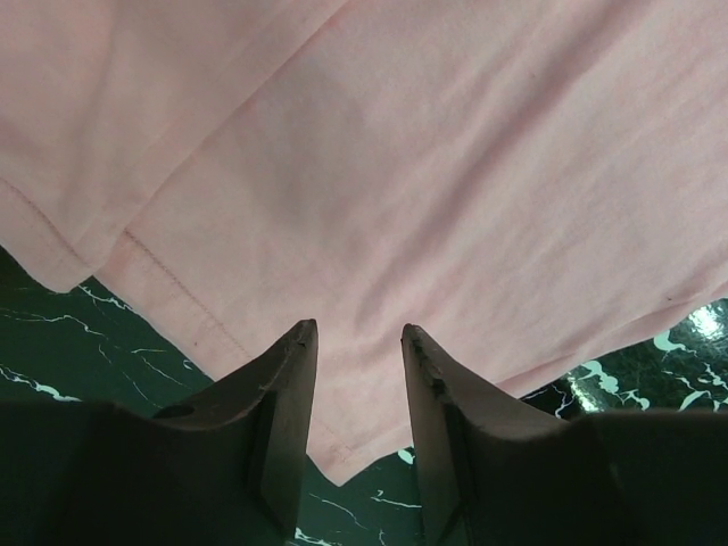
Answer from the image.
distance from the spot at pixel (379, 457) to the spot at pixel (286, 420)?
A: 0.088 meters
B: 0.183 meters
B
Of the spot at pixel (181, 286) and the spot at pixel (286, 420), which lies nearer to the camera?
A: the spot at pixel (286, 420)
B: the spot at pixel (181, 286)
A
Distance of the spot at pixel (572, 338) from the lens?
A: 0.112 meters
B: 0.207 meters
B
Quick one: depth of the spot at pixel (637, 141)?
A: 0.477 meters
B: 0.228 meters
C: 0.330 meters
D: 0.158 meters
D
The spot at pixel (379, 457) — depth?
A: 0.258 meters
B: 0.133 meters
A
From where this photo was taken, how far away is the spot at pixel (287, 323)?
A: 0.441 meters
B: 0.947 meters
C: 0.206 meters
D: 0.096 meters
C
